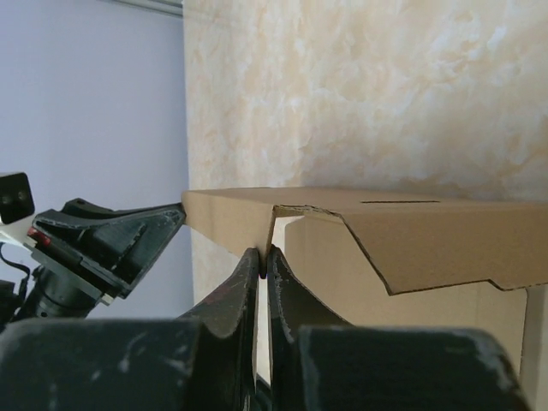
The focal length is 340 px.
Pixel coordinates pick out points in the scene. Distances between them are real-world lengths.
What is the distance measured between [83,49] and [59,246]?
0.592m

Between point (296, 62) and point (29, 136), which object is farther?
point (29, 136)

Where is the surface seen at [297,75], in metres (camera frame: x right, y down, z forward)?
(0.026, -0.144, 0.364)

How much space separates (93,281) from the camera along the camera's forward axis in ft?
0.932

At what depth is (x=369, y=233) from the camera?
102mm

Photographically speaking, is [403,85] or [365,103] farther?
[365,103]

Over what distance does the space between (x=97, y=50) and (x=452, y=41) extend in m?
0.730

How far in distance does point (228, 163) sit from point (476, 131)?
15.78 inches

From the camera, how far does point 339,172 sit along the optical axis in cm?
31.0

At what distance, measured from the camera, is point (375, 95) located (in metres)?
0.268

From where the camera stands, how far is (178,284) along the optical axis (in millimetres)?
798

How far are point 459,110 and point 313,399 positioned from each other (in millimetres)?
225

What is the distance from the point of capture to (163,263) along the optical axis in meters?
0.776

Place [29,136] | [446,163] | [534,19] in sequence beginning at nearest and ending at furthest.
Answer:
[534,19], [446,163], [29,136]

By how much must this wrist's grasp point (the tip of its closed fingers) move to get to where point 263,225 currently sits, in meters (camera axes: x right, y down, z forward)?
(-0.001, -0.013, -0.007)

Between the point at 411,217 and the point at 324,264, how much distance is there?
23.1cm

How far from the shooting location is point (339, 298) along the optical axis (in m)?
0.315

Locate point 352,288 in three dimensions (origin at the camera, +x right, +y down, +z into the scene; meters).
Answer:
(0.070, 0.072, 0.299)

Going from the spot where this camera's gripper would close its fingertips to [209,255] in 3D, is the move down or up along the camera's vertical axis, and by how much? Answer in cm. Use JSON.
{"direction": "down", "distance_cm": 7.2}

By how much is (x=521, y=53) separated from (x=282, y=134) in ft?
0.815

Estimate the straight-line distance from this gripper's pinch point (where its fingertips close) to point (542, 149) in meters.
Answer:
0.153

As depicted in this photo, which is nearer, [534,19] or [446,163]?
[534,19]

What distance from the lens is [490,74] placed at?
192 mm

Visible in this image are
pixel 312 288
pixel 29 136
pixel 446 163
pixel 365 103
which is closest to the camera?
pixel 446 163

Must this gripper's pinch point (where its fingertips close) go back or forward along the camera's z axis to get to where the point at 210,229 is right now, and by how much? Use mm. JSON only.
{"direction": "forward", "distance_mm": 70}

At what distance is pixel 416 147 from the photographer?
23.7 centimetres

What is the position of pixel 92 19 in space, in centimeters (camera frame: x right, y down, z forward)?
(-38.0, -39.7, 69.7)
